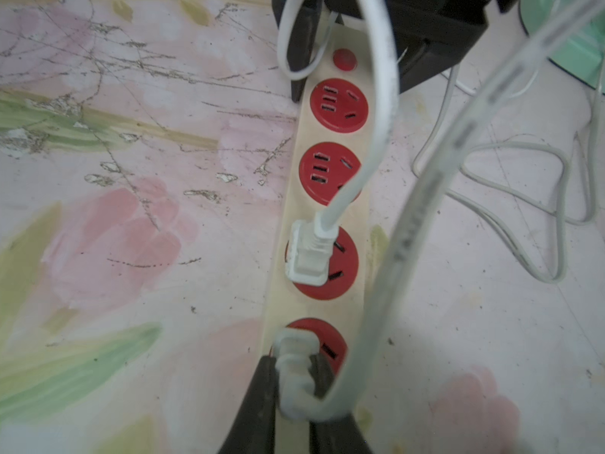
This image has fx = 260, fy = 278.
### Could you check which is nearer to the camera, point (224, 317) or point (385, 198)?
Point (224, 317).

### How far is point (181, 63) from where the picture was taken?
Around 17.7 cm.

### Quick one: point (458, 29) nearer the lens than point (233, 219)? Return a boolean.
True

### What is the distance between the camera and point (49, 254)?
Around 12.8 cm.

### Determine the distance from point (124, 414) to point (181, 63).
Around 20.1 cm.

### How far apart are point (458, 29) and point (385, 198) in real space, point to point?
Around 9.4 cm.

